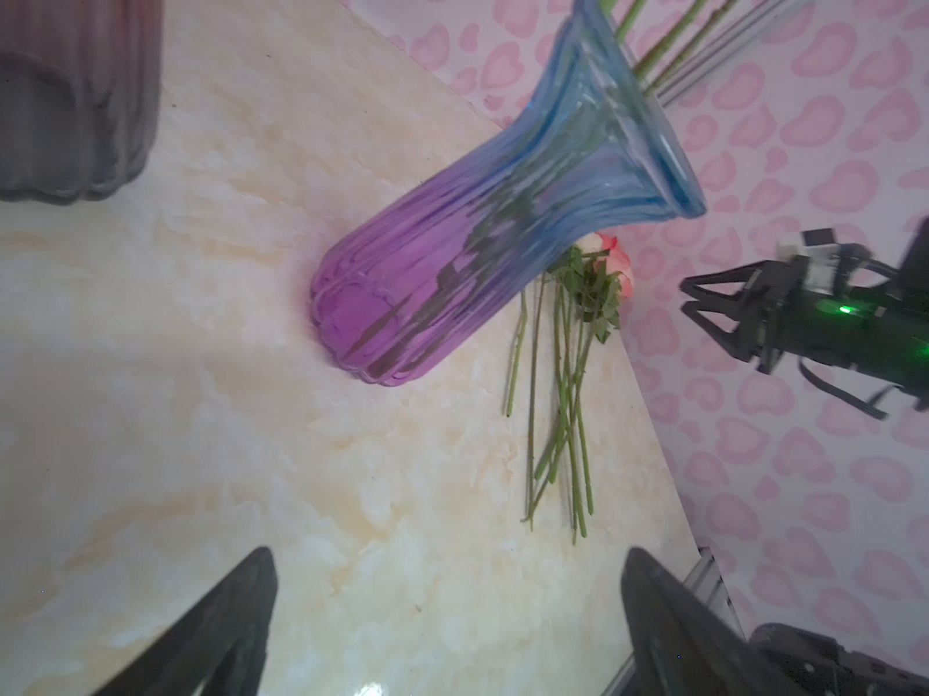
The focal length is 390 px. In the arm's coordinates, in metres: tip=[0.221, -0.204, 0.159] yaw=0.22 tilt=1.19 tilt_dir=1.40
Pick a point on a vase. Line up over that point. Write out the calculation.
Vase: at (585, 167)
Spot straight below the gripper: (223, 595)
Error right in the picture ≈ 0.032 m
Error up in the picture ≈ 0.130 m
Picture right, in the arm's axes = (cos(yaw), sin(yaw)) = (cos(0.22), sin(0.22)) = (0.976, 0.218)
Picture up, in the arm's axes = (-sin(yaw), cos(yaw)) = (-0.218, 0.976)
Move = error right × picture right + error up × picture up = 0.032 × (0.976, 0.218) + 0.130 × (-0.218, 0.976) = (0.003, 0.134) m
New position = tip + move = (0.221, -0.204) + (0.003, 0.134) = (0.224, -0.070) m
Distance to move = √(0.003² + 0.134²) = 0.134 m
Lined up already (within 0.02 m)? 0.134 ≥ 0.02, so no
